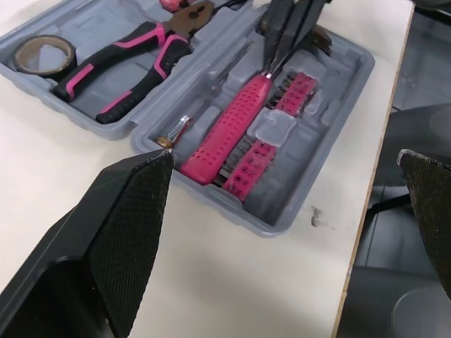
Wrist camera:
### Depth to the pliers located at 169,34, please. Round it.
It's 28 centimeters away.

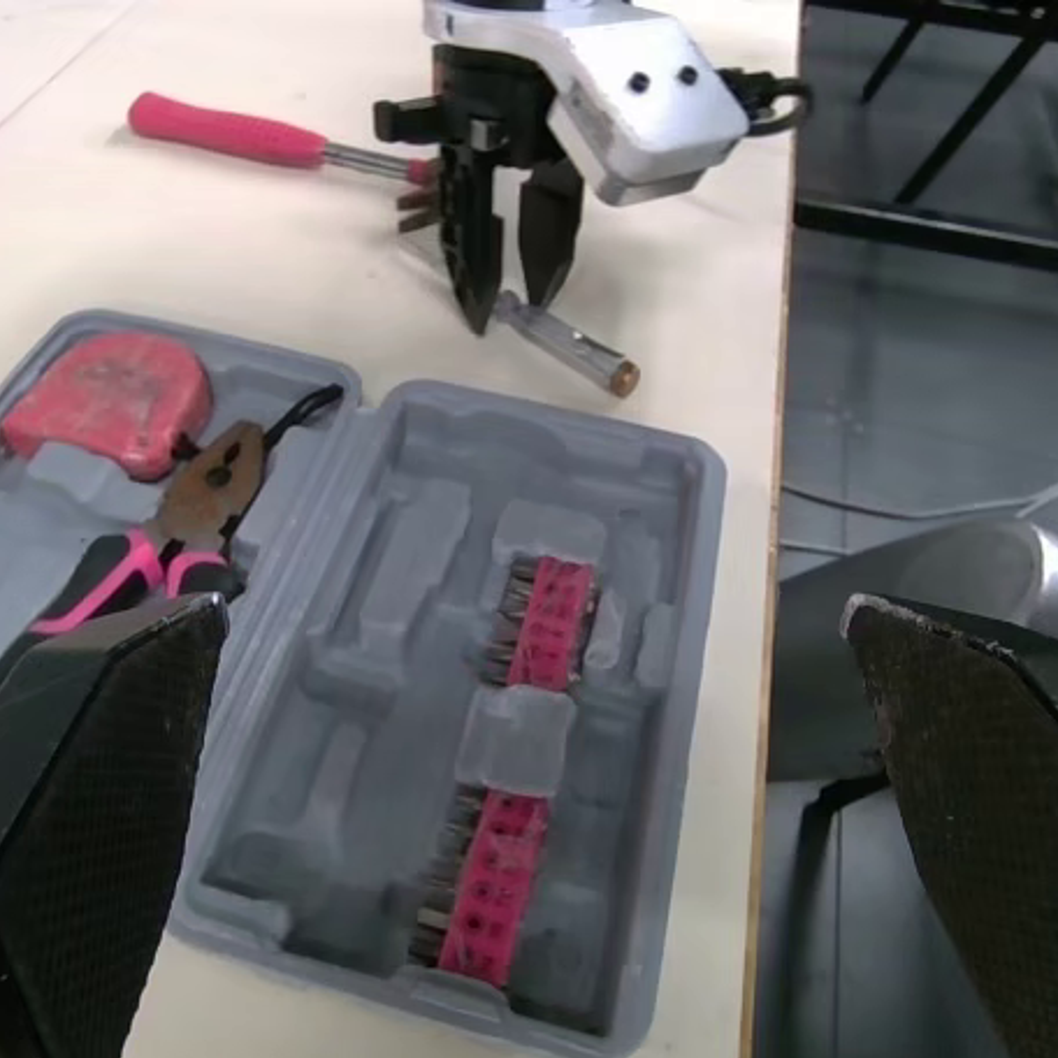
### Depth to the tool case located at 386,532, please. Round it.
It's 29 centimeters away.

